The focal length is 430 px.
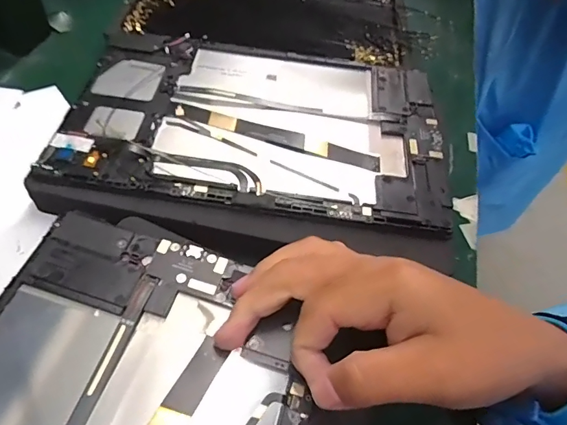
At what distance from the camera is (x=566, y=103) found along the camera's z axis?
1.875 ft

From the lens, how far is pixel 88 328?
18.8 centimetres

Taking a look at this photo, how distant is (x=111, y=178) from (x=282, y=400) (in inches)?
5.92

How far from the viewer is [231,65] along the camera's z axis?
0.314 meters

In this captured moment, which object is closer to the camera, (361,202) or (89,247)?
(89,247)

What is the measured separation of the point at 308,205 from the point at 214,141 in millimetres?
75

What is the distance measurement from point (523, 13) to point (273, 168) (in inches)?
18.10

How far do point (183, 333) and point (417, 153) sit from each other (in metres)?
0.178

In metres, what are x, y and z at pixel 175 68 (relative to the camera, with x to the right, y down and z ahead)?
(-0.078, -0.103, 0.306)

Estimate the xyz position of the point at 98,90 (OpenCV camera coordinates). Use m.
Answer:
(-0.124, -0.082, 0.283)

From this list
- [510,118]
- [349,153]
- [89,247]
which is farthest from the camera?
[510,118]

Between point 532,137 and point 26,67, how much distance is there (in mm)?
612

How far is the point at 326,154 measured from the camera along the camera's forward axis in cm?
27.0

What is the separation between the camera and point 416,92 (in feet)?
1.018

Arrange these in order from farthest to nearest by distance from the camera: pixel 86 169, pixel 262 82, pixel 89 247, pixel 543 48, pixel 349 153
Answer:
pixel 543 48 > pixel 262 82 > pixel 349 153 > pixel 86 169 > pixel 89 247

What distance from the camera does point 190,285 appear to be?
8.12 inches

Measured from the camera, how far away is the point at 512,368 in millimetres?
163

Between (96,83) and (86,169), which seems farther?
(96,83)

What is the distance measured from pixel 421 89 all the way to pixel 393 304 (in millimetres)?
205

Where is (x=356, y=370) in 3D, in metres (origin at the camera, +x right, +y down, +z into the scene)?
(0.026, 0.056, 0.154)

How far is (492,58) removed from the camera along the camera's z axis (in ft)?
1.897

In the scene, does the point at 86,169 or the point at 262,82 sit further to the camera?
the point at 262,82

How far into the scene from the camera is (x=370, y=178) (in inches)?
10.28
